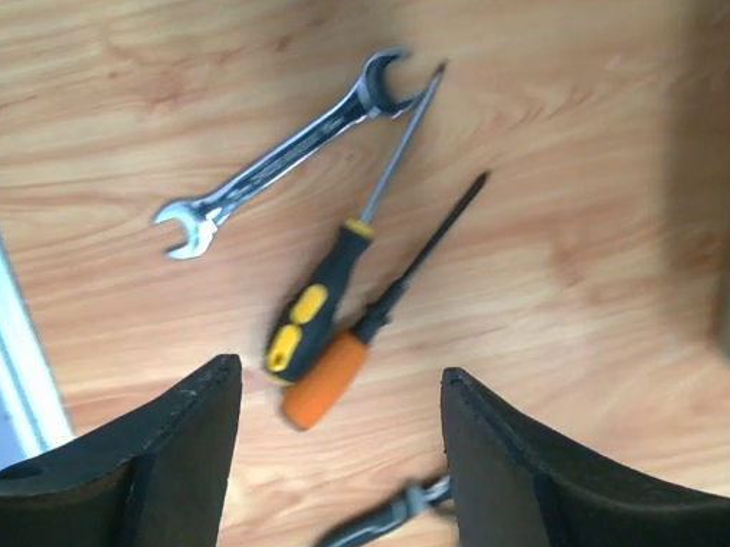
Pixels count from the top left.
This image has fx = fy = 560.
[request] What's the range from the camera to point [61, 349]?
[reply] roughly 32.3 centimeters
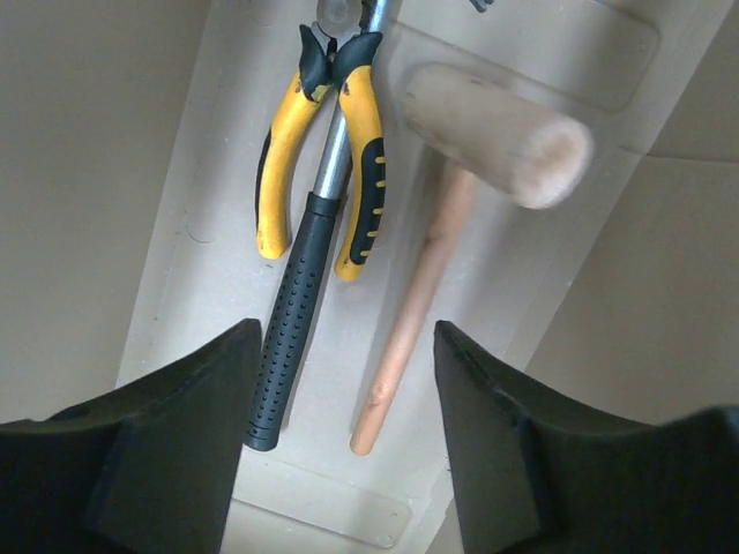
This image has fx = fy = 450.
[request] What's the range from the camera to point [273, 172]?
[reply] roughly 19.1 centimeters
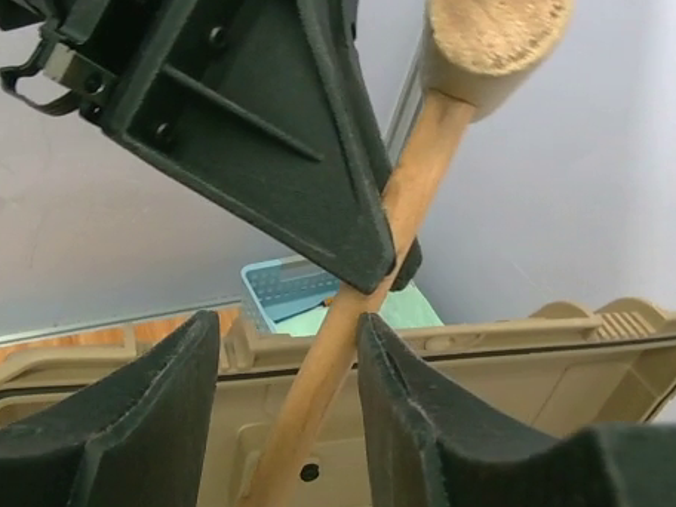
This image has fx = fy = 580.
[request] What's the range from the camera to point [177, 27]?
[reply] roughly 14.8 centimeters
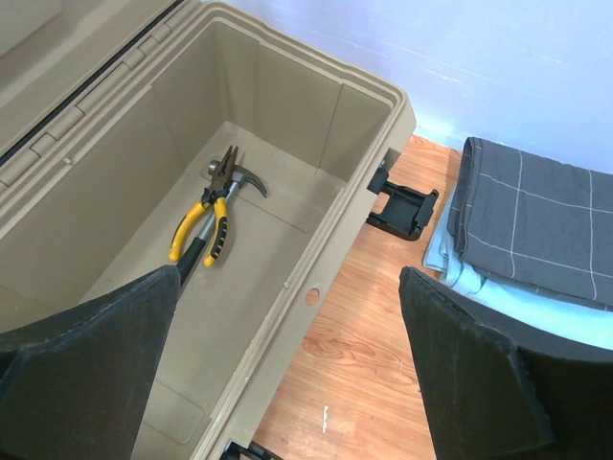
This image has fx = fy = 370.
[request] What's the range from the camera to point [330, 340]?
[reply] roughly 42.6 centimeters
